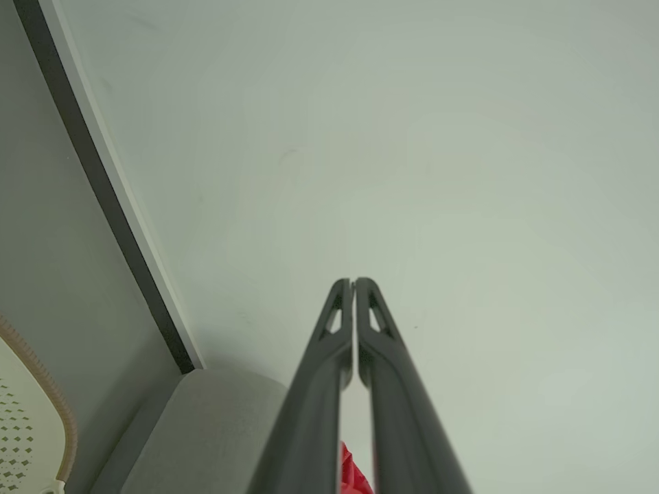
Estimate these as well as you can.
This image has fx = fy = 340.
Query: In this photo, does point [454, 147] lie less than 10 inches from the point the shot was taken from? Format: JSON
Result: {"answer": false}
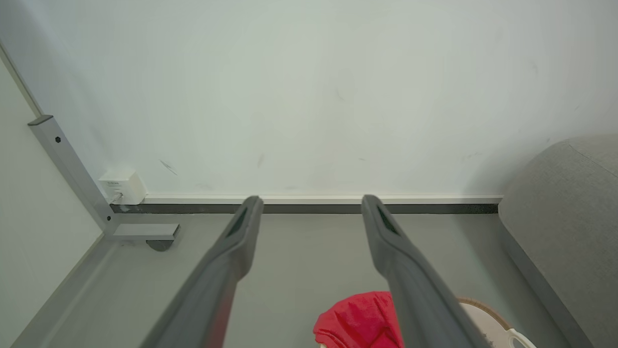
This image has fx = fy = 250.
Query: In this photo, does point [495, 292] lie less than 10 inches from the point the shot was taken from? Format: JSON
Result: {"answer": false}
